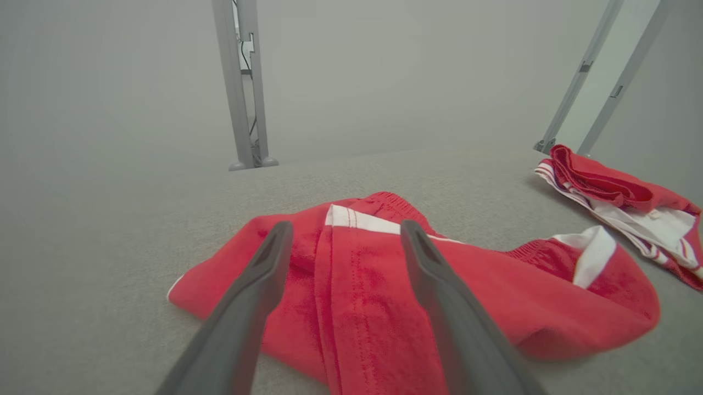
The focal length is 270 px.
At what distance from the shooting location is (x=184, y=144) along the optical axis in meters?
0.544

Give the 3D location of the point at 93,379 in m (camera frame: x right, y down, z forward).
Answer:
(-0.140, 0.091, 0.137)

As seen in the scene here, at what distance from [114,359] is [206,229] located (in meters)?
0.116

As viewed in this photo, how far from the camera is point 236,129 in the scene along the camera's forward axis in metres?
0.574

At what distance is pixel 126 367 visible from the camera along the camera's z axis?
14.3 cm

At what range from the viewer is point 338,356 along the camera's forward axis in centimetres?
13.6

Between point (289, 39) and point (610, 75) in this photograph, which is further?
point (610, 75)

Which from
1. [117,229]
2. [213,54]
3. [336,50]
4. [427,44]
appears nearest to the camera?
[117,229]

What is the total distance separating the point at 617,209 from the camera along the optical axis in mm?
297

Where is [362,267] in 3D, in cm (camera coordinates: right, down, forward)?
(0.6, 3.4, 15.8)

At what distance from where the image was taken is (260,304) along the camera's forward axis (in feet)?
0.239

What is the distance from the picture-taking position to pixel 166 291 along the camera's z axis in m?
0.185

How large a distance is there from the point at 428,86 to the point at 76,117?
73.2cm

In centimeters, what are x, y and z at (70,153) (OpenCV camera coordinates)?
(-52.0, -10.7, 47.1)

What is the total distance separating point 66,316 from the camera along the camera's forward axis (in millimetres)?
164

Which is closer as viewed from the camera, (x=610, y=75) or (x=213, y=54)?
(x=213, y=54)

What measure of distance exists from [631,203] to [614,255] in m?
0.174

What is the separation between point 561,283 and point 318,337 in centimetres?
15.1

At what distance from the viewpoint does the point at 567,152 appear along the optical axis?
0.342 m

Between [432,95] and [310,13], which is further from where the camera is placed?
[432,95]

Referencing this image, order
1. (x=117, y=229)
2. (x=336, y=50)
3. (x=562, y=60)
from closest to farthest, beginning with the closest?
(x=117, y=229)
(x=336, y=50)
(x=562, y=60)

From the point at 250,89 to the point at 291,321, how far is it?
0.527 m

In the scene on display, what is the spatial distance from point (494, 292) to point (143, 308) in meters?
0.221
